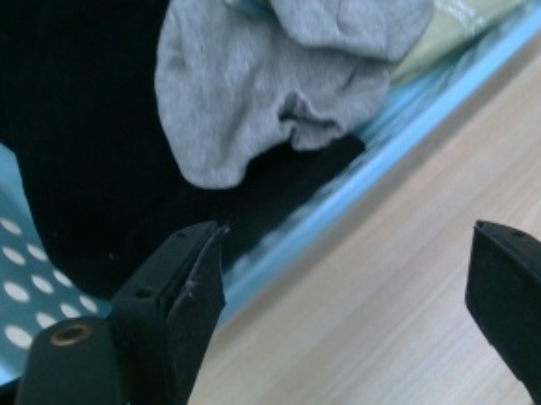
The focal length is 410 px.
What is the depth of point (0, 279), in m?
0.135
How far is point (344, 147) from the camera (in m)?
0.167
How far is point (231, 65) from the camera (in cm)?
17.4
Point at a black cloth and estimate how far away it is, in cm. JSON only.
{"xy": [52, 140], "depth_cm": 17.4}
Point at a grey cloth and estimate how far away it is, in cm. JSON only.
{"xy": [285, 91], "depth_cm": 18.4}
